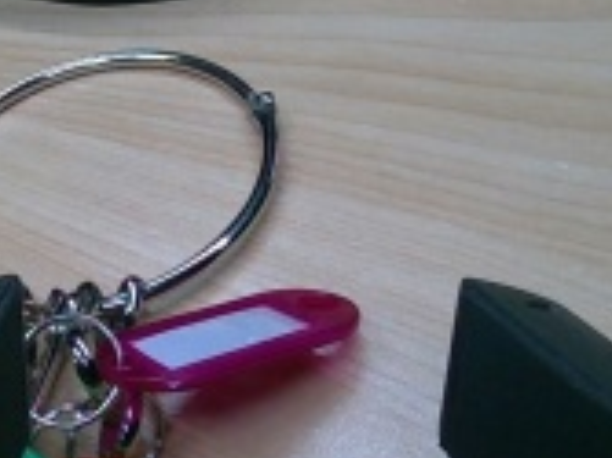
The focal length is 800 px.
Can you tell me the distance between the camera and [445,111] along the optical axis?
181 mm

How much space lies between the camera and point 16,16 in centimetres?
22.8

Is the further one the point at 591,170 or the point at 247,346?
the point at 591,170

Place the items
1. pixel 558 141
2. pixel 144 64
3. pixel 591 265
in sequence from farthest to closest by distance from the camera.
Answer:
pixel 144 64
pixel 558 141
pixel 591 265

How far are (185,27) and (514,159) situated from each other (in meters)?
0.095

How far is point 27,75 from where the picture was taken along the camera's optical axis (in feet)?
0.683

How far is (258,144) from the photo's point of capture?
179 mm

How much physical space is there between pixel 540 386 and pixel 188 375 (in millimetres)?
50

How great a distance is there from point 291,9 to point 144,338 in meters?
0.121

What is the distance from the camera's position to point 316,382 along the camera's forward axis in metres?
0.135

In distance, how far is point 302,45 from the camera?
203mm

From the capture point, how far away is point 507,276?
0.487ft

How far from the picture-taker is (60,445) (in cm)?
12.1

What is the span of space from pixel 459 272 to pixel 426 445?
0.036 meters

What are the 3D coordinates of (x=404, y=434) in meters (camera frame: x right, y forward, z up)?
(0.015, 0.128, -0.033)

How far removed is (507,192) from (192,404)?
7.4cm

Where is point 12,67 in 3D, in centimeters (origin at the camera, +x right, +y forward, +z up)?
(-7.9, 21.0, 4.4)

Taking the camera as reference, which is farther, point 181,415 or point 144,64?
point 144,64

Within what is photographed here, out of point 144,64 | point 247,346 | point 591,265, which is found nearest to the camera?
point 247,346

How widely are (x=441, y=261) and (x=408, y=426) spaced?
0.116 ft

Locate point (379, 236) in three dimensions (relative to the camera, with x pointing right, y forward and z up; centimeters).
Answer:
(1.3, 15.8, -0.2)

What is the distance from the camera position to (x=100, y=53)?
211 millimetres
